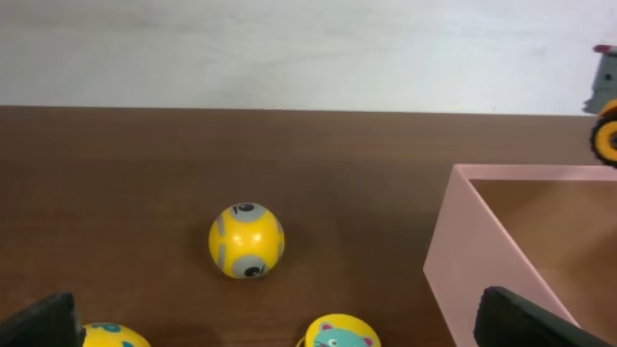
<question>How much reach is still needed along the approach axis to get level with the yellow lettered ball at (246, 239) in cm? Return JSON.</question>
<answer>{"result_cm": 17.9}</answer>
<question>Tell me which way, left or right, the TCP should go for the yellow lettered ball at (246, 239). Return JSON.</question>
<answer>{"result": "left"}</answer>
